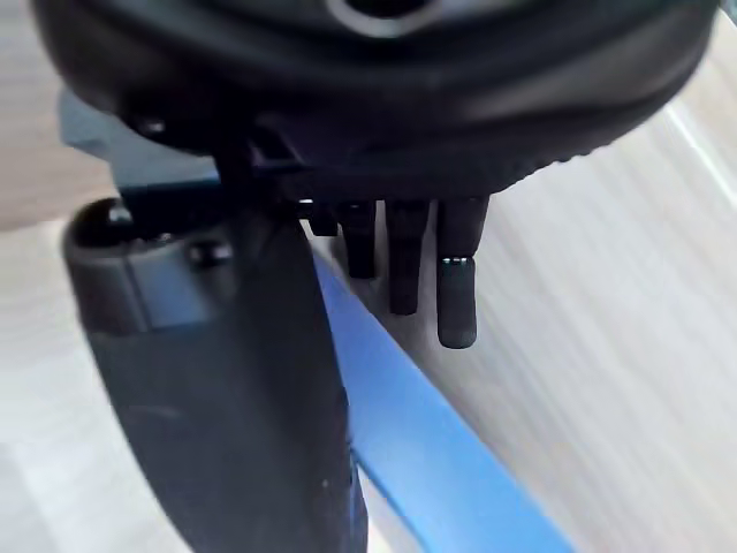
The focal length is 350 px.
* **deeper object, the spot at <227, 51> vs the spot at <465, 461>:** The spot at <465, 461>.
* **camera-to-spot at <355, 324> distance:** 12.1 centimeters.
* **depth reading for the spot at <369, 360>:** 11.5 centimeters.
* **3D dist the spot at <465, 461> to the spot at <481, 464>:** 0.6 centimeters.
